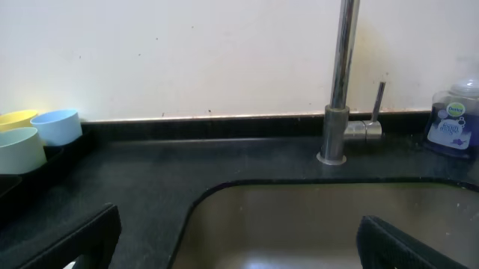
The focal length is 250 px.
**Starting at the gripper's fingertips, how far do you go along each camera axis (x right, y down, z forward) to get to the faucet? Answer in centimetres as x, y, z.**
(16.1, -4.2, 28.9)

